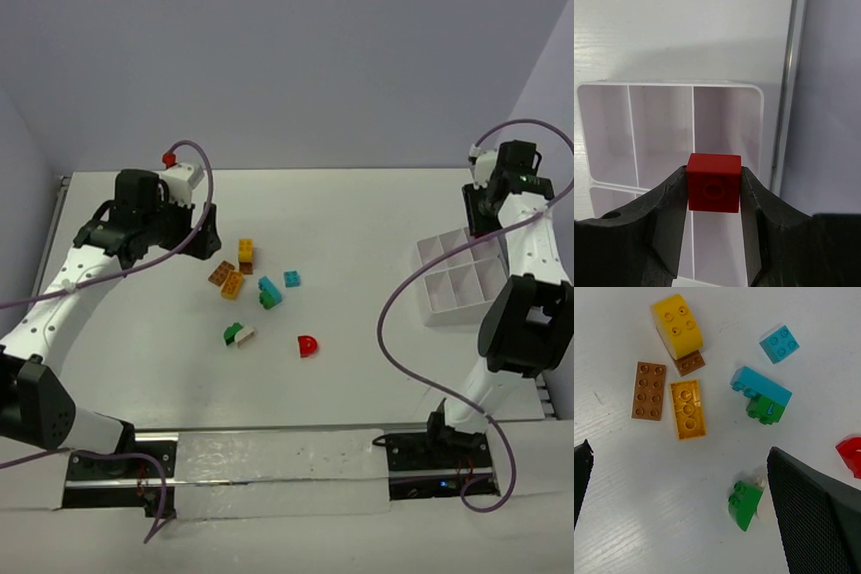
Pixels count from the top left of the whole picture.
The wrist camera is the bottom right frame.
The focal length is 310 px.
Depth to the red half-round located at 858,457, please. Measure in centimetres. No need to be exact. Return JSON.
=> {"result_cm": 37}
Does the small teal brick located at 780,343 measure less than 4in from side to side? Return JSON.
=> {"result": true}
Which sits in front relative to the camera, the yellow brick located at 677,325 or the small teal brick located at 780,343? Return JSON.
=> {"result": "yellow brick"}
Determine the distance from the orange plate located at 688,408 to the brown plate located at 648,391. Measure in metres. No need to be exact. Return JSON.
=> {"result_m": 0.05}
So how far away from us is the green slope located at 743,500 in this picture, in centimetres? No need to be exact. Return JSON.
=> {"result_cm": 33}
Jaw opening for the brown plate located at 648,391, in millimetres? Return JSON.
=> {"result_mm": 33}
